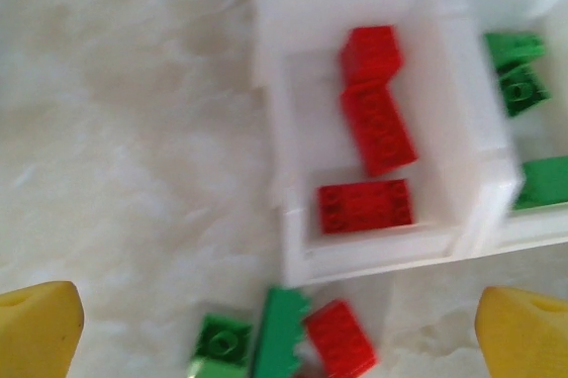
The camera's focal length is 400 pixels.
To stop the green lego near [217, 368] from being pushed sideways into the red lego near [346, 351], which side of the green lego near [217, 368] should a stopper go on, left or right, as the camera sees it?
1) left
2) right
2
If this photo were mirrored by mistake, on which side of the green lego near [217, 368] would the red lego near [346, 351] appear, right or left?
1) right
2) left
2
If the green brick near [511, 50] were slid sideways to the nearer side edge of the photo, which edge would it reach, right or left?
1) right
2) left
1
